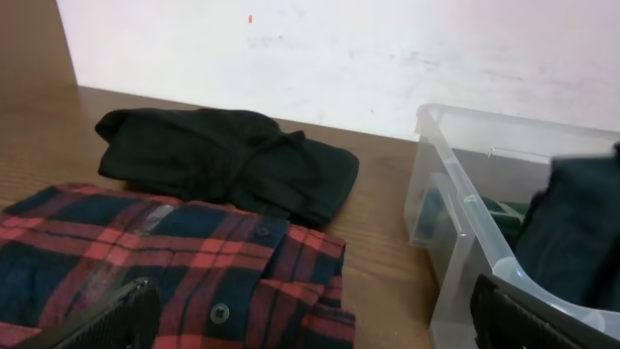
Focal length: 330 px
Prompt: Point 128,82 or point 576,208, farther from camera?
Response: point 128,82

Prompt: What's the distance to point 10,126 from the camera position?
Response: approximately 0.476 m

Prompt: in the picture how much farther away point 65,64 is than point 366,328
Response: approximately 0.333 m

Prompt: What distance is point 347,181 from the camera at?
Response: approximately 0.395 m

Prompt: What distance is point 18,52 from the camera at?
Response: approximately 0.528 m

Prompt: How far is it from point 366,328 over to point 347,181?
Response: approximately 0.173 m

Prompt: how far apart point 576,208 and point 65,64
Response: approximately 0.777 m

